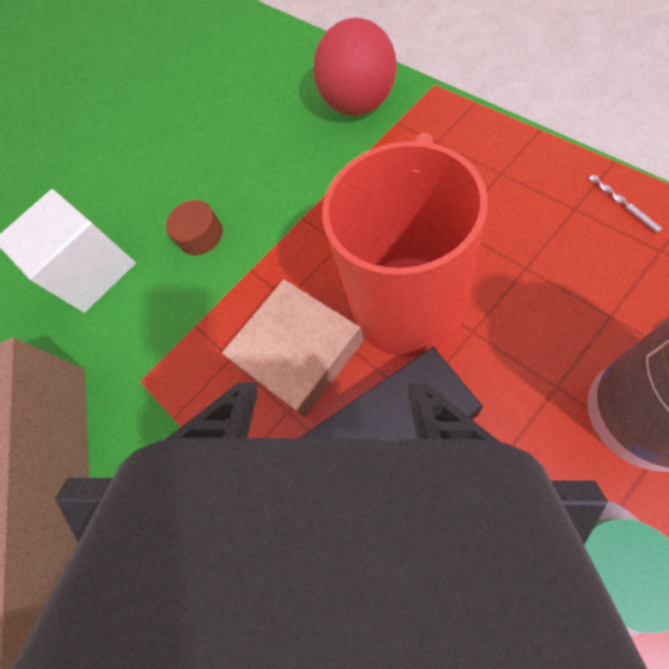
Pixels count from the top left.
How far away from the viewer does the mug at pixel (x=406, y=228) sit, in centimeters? Maybe 27.0 centimeters.
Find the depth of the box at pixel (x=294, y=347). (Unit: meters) It's roughly 0.270 meters from the lens.
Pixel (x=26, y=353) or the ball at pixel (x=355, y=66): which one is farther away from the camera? The ball at pixel (x=355, y=66) is further away.
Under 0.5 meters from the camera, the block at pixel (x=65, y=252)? yes
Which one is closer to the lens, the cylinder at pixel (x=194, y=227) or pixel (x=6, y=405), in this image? Pixel (x=6, y=405) is nearer the lens.
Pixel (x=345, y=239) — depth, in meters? 0.242 meters.
